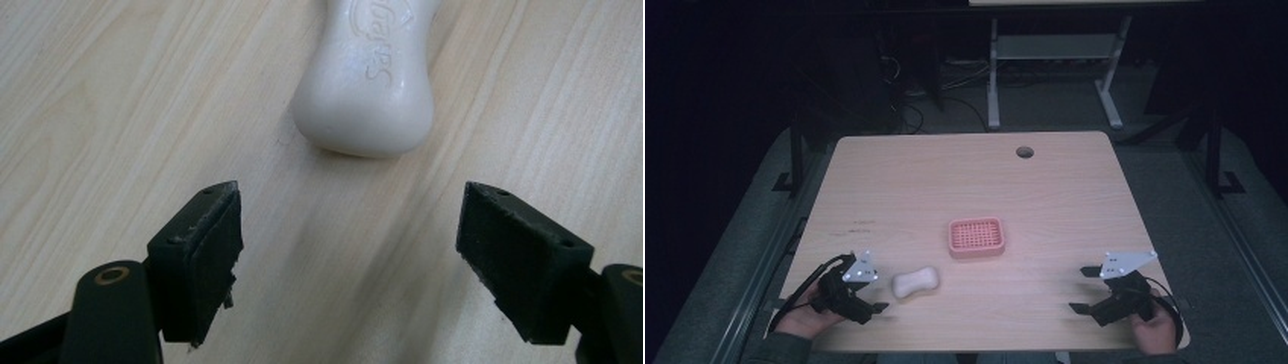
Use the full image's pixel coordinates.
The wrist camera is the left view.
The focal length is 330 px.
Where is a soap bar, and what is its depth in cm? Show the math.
Location: (367, 84)
Endpoints: (304, 72), (428, 81)
Span in pixels = √((428 - 304)² + (81 - 72)²) = 124 px
Real span ≈ 4.4 cm
Distance = focal length · real span / span in pixels = 330 · 4.4 / 124 = 11.7 cm
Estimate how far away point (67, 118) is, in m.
0.158
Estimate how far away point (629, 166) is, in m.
0.125
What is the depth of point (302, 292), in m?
0.130
